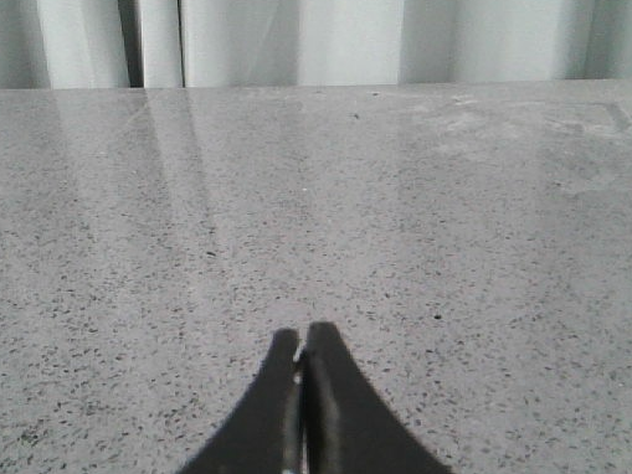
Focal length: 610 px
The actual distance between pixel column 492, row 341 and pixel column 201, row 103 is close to 420 mm.
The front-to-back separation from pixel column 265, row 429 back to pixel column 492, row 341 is 181 mm.
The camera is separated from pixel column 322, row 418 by 86 mm.
